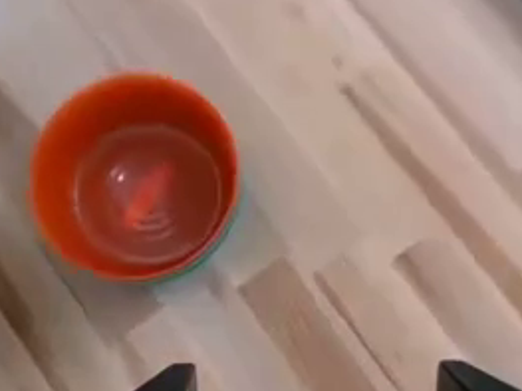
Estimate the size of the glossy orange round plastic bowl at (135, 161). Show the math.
Real size: about 12.6 cm
Edges: (134, 74), (134, 280)
Apparent size = 280 - 74 = 206 px
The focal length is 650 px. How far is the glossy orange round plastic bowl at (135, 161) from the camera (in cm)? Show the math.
Depth = focal length * real size / apparent size = 650 * 12.6 / 206 = 39.8 cm
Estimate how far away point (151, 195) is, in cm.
42.2
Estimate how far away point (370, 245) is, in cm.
41.9
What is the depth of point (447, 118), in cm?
42.9
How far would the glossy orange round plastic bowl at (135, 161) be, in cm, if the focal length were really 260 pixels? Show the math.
Depth = focal length * real size / apparent size = 260 * 12.6 / 206 = 15.9 cm
